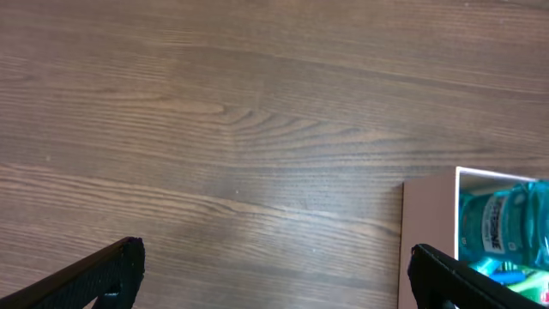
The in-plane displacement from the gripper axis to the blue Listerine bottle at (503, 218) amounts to 0.21 metres to the right and 0.09 metres down.
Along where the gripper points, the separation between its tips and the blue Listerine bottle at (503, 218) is 0.13 metres.
